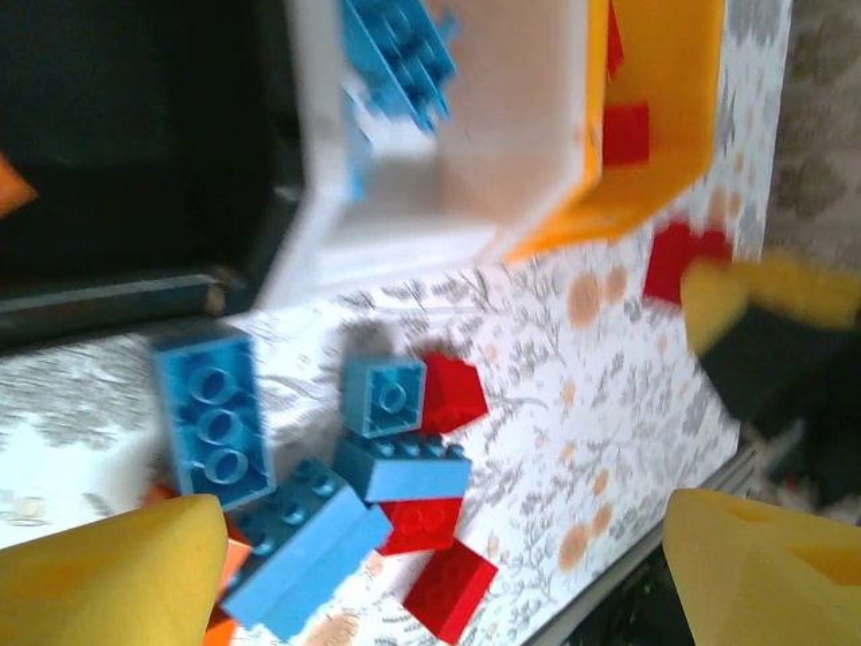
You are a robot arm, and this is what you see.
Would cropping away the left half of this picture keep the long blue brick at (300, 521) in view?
no

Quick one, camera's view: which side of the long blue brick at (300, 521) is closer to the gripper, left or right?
right

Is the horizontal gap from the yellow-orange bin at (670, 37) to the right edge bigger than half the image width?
no

